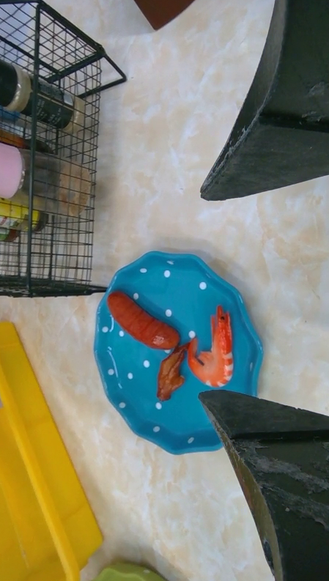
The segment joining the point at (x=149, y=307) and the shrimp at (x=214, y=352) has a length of 90 millimeters.
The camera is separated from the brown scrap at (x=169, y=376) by 304 millimeters.
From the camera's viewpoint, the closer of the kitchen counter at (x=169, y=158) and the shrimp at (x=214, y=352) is the shrimp.
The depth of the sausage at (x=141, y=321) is 317 millimeters.
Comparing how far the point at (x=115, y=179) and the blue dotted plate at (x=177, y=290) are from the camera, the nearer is the blue dotted plate at (x=177, y=290).
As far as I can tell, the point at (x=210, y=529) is 316 millimeters from the camera.
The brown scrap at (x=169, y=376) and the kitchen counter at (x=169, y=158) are 222 millimeters apart.
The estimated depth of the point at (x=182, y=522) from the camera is 335 millimeters.
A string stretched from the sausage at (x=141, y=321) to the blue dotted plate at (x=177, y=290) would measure 47 millimeters.
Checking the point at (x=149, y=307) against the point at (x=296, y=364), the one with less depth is the point at (x=296, y=364).
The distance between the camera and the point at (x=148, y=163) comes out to 346 millimeters.
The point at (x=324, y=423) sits 112 millimeters from the camera.
